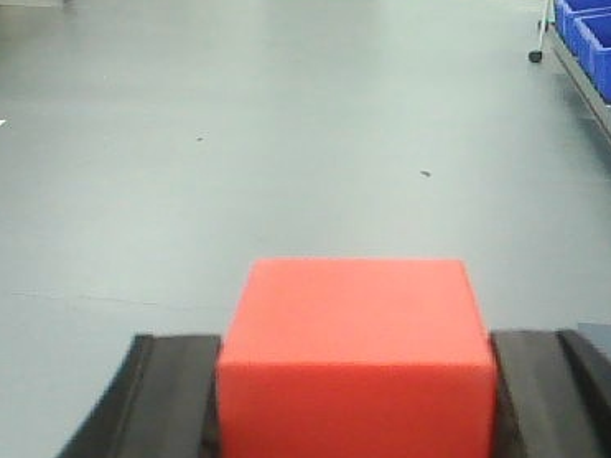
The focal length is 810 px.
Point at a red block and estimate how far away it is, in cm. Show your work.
Location: (359, 374)
Edge pixels: (221, 424), (491, 424)
Apparent size = 491 - 221 = 270 px
True size ≈ 3.2 cm
Depth = focal length · true size / apparent size = 810 · 3.2 / 270 = 9.6 cm
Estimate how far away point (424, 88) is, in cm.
300.4
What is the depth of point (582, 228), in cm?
211.0
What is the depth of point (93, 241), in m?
2.002
